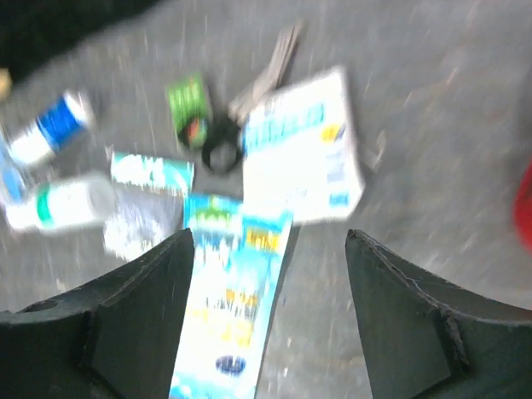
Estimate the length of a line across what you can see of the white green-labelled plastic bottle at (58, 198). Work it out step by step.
Real size ≈ 4.5 cm
Opposite edges: (54, 181), (67, 230)
Size in pixels = √((67 − 54)² + (230 − 181)²) = 51 px
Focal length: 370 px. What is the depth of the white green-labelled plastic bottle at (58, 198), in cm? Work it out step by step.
Distance from the camera = focal length × real size ÷ size in pixels = 370 × 4.5 ÷ 51 = 32.6 cm
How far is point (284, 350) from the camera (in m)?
0.297
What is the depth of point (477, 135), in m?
0.269
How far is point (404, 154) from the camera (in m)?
0.282
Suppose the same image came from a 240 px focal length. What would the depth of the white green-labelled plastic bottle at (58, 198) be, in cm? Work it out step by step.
Distance from the camera = focal length × real size ÷ size in pixels = 240 × 4.5 ÷ 51 = 21.2 cm
